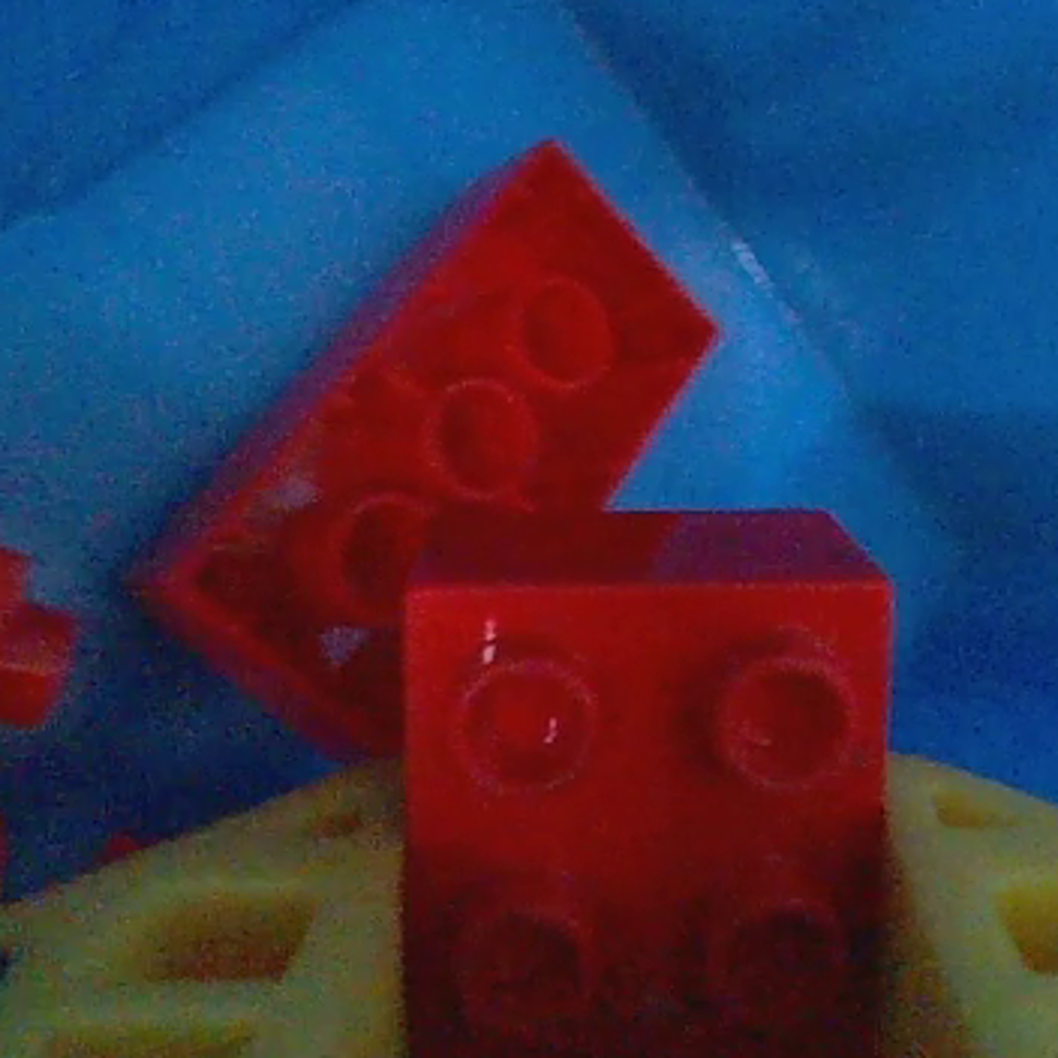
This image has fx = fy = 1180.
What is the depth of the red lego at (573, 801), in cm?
7.7
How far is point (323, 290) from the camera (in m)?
0.137
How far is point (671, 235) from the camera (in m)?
0.165
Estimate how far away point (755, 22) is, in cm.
14.1
